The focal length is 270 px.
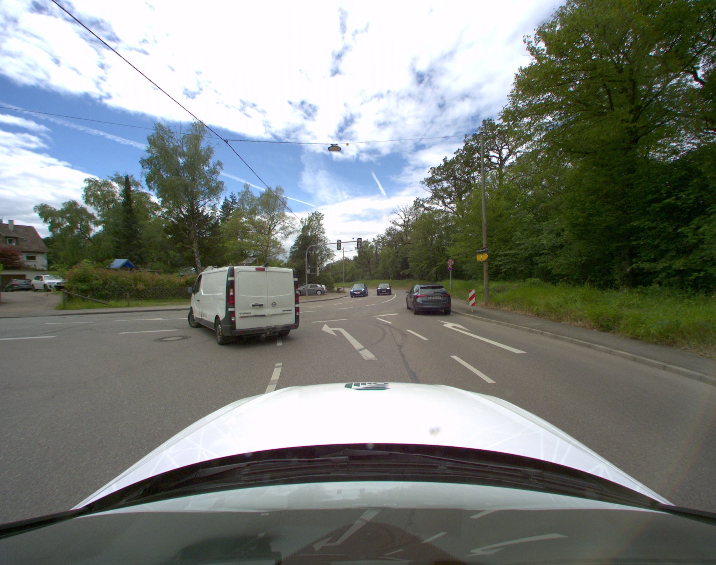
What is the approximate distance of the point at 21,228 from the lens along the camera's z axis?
4707 centimetres

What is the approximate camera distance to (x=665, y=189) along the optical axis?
9.41 metres

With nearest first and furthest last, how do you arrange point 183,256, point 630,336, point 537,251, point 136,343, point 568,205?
point 630,336 < point 136,343 < point 568,205 < point 537,251 < point 183,256

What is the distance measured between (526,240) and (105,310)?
2650cm

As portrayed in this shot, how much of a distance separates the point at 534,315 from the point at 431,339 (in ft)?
19.5

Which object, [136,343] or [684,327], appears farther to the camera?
[136,343]

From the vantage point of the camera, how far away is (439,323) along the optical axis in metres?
9.63

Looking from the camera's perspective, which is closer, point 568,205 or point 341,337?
point 341,337

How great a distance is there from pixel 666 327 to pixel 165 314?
19.0 meters

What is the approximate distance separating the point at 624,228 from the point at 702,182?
230cm

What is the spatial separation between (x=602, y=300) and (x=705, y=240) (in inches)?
110

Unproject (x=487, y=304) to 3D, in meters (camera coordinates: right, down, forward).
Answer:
(6.66, 1.28, 14.35)

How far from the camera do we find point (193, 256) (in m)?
28.0

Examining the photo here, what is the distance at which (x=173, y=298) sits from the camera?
819 inches

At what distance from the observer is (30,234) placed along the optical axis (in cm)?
4705

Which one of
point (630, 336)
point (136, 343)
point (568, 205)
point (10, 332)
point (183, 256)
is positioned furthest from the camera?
point (183, 256)

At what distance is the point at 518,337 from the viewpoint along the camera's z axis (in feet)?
23.5

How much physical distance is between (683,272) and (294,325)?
12863 mm

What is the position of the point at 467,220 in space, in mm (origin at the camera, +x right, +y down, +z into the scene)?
(8721, -4968, 22323)

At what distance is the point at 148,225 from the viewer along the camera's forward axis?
1774 inches

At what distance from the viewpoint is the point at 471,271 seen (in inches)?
1418

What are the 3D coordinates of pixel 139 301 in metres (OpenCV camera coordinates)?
(-15.83, 1.46, 18.99)

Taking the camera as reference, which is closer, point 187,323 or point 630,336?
point 630,336
